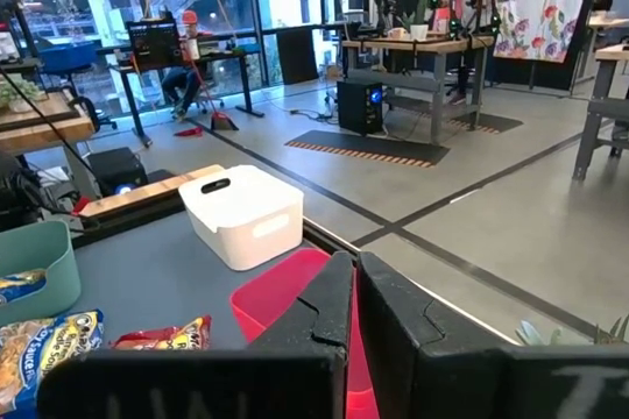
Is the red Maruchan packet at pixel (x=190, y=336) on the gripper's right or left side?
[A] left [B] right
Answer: [A]
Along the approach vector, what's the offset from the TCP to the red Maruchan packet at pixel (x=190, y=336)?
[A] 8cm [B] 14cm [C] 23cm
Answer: [C]
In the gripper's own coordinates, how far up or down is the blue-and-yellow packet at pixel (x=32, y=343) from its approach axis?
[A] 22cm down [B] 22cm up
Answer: [A]
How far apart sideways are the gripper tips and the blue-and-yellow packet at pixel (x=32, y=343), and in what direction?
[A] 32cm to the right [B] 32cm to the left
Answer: [B]
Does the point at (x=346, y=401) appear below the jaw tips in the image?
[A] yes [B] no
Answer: [A]
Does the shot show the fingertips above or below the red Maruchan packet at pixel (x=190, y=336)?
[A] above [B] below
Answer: [A]
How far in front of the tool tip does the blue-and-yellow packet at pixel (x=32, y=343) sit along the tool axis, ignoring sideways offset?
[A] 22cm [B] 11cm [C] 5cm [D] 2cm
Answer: [A]
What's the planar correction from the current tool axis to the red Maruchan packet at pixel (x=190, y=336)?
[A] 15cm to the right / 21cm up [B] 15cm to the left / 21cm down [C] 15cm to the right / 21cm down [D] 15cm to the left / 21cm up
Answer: [B]
